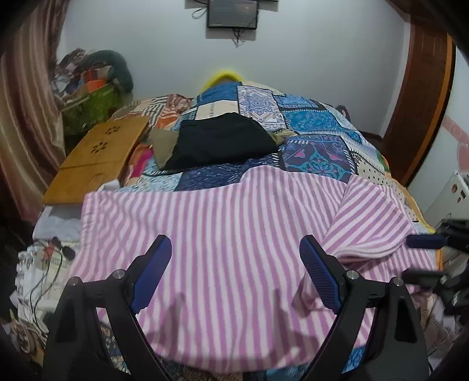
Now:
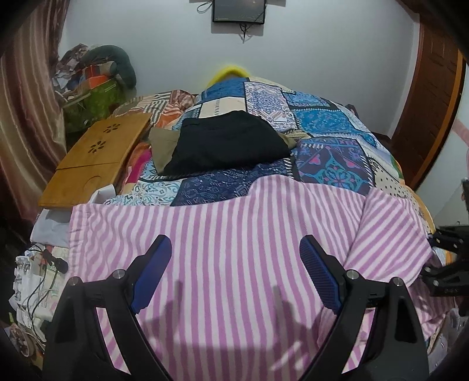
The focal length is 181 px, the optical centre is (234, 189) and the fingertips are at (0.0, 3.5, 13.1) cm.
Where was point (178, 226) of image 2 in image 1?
[180, 207]
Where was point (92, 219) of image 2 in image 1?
[104, 203]
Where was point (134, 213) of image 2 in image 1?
[142, 197]
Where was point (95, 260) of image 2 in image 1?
[106, 238]
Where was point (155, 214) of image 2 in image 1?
[160, 198]
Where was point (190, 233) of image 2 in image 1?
[191, 213]
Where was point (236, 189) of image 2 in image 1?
[230, 179]
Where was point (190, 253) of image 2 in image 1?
[191, 230]
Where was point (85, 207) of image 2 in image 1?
[97, 194]
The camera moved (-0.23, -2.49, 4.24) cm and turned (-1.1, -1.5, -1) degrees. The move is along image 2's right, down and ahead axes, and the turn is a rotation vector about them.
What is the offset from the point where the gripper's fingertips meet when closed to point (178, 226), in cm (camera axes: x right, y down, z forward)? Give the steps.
Same point in image 1: (180, 207)
Lens distortion: small
With the camera's turn undone = (180, 207) rotated by (1.1, 1.5, 1) degrees = (185, 202)
Shift in y = 202 - 226 = -24 px
Pixels from centre = 202 - 189 = 13 px
Depth = (focal length × move down - pixels from centre × move ahead) / shift = (181 × (-2.49) - 13 × 4.24) / (-24) = (-450.69 - 55.12) / (-24) = -505.81 / (-24) = 21.1 cm
Right of the camera ≈ -6.9 cm
Down from the camera ≈ 4.6 cm
Offset = (right, down, depth) - fingertips = (-6.9, 4.6, 21.1) - (0.0, 3.5, 13.1) = (-6.9, 1.1, 8.0) cm
Between the fingers? no
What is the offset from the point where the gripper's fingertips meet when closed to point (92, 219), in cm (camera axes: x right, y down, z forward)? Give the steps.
Same point in image 1: (104, 203)
Lens distortion: too large to triangulate
Depth by eye ≈ 18.0 cm
Right of the camera ≈ -18.7 cm
Down from the camera ≈ 3.9 cm
Offset = (right, down, depth) - fingertips = (-18.7, 3.9, 18.0) - (0.0, 3.5, 13.1) = (-18.7, 0.4, 4.9) cm
Between the fingers? no
